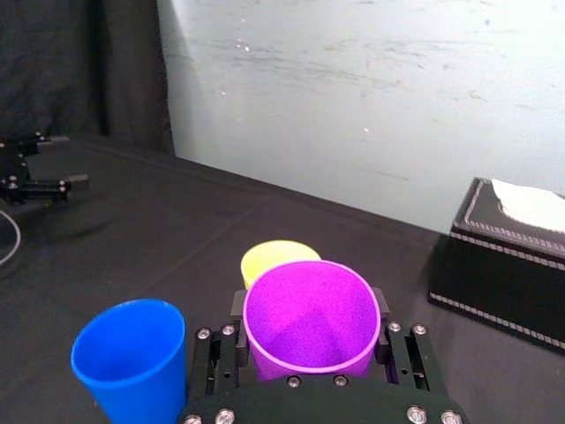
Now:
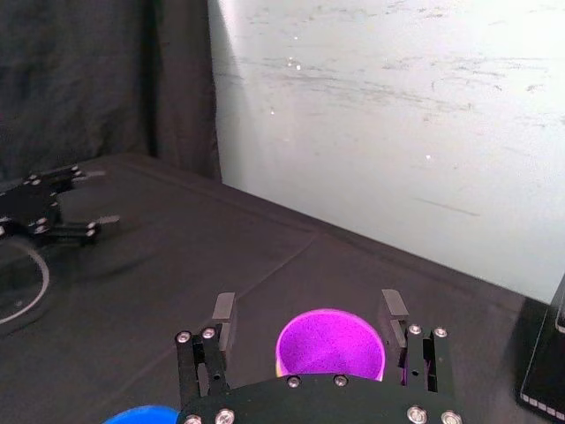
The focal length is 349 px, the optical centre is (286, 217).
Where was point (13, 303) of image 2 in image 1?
out of view
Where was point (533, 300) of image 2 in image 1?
[445, 236]
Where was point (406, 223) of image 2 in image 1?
[350, 192]
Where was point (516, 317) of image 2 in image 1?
[432, 247]
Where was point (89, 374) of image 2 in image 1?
[72, 311]
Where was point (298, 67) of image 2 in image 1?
[247, 48]
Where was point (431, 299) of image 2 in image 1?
[366, 239]
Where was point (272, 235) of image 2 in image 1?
[229, 198]
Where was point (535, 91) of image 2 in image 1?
[449, 69]
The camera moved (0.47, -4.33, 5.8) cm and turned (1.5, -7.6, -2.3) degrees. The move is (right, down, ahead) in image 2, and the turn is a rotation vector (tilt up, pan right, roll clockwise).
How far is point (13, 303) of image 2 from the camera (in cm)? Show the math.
Match in image 1: out of view, so can't triangulate
Estimated depth ≈ 37.4 cm
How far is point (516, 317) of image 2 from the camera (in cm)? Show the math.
Match in image 1: (432, 247)
Lens distortion: small
Corrected for the turn = (432, 247) rotated by (-1.5, 7.6, 2.3) degrees = (489, 266)
Shift in y = 266 − 317 = -51 px
Pixels from centre = 266 − 217 = 49 px
Depth = (focal length × move down − pixels from centre × move ahead) / shift = (349 × (-4.33) − 49 × 5.8) / (-51) = (-1511.17 − 284.2) / (-51) = -1795.37 / (-51) = 35.2 cm
